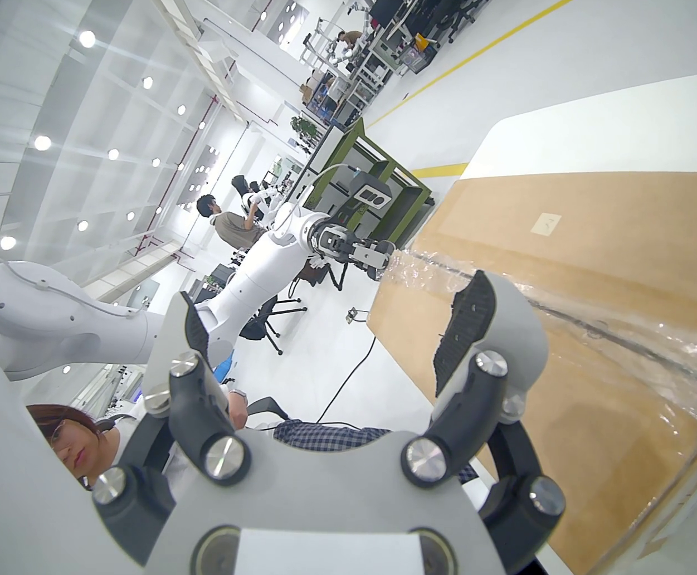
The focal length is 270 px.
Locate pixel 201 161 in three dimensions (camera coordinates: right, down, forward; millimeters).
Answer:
(-3098, -2636, 5242)

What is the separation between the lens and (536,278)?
222mm

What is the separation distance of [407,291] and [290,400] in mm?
2177

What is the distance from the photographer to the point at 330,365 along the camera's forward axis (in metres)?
1.977

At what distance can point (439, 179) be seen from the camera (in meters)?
1.857

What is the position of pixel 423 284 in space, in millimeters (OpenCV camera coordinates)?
(94, -4, 346)

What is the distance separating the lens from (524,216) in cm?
25.6

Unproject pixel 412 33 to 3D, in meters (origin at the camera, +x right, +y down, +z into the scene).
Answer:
(0.793, -3.118, 2.981)

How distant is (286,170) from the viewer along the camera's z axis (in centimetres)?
512.3

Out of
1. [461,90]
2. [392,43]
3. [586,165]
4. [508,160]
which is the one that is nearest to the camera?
[586,165]

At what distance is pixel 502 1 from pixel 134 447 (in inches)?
153.80

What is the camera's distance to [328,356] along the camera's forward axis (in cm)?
207.3

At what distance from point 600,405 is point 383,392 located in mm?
1360

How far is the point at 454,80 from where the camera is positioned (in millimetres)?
2387

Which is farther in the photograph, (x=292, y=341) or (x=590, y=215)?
(x=292, y=341)

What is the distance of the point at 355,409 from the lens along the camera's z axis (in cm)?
153.8

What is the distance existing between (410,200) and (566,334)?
1.737 m

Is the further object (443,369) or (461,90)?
(461,90)

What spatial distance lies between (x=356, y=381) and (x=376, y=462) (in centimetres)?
167.5

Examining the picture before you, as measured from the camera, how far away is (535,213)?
24.7 centimetres

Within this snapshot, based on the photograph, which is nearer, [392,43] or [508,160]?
[508,160]

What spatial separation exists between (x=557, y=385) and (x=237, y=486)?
205mm

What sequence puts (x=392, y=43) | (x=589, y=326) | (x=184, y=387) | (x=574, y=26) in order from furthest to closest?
(x=392, y=43), (x=574, y=26), (x=589, y=326), (x=184, y=387)
